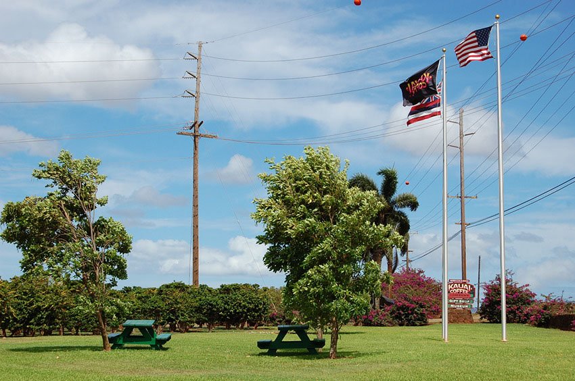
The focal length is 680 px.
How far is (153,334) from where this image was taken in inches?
852

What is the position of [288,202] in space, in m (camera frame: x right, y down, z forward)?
(0.03, 0.35, 19.08)

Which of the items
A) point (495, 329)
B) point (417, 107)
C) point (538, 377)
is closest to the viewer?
point (538, 377)

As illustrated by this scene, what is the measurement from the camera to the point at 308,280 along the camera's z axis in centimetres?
1806

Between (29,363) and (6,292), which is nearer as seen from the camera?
(29,363)

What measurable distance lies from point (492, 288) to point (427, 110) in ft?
68.6

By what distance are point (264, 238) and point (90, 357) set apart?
5815 millimetres

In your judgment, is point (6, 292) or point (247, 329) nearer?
point (6, 292)

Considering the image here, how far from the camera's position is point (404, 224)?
144 feet

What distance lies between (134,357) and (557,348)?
1237 cm

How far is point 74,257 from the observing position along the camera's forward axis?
20.7m

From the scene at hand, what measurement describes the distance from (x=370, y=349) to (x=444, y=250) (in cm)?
647

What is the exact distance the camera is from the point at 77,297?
20.5 metres

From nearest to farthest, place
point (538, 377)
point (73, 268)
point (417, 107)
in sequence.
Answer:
point (538, 377), point (73, 268), point (417, 107)

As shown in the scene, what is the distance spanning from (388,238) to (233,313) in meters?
18.3

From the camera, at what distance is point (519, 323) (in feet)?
136

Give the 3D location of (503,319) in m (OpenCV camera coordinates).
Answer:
(7.93, 4.75, 24.77)

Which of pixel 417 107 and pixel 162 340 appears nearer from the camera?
pixel 162 340

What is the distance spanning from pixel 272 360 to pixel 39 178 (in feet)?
30.1

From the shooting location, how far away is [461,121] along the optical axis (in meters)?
46.6

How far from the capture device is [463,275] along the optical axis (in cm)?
4538

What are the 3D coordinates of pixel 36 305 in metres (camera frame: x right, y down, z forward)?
(-11.07, 5.05, 29.75)

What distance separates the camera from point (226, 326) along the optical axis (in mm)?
37188
